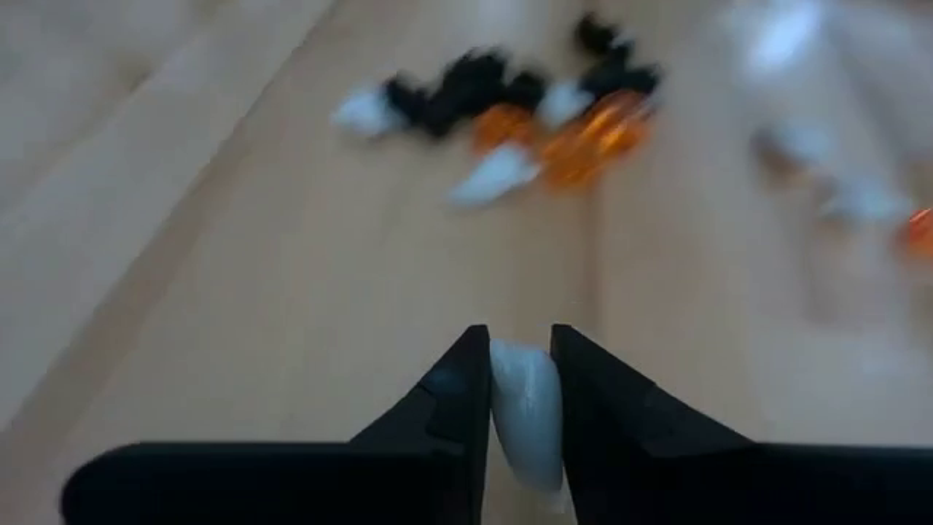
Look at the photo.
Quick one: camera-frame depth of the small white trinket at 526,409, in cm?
~9 cm.

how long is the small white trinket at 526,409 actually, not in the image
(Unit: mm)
~26 mm.

